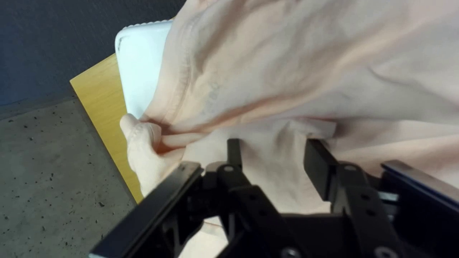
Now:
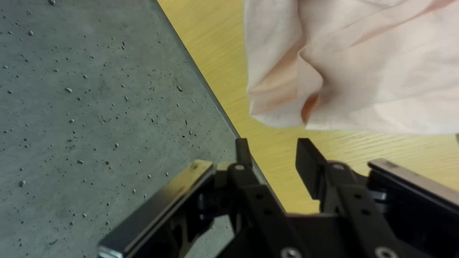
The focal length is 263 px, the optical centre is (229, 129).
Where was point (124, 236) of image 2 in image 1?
on the gripper
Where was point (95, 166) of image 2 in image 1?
out of view
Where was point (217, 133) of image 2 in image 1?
hidden
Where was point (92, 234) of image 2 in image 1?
out of view
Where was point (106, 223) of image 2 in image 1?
out of view
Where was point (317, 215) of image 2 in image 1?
on the gripper
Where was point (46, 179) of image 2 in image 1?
out of view
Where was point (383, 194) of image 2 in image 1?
on the gripper
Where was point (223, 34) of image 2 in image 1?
hidden
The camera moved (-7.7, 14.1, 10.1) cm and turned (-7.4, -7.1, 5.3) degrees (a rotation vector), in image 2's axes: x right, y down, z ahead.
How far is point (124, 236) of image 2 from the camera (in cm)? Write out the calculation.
In image 1: it moves with the camera, so can't triangulate
Depth by eye ≈ 8.3 cm
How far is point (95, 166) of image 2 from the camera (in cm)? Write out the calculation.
In image 1: out of view, so can't triangulate
Depth by eye ≈ 24.5 cm
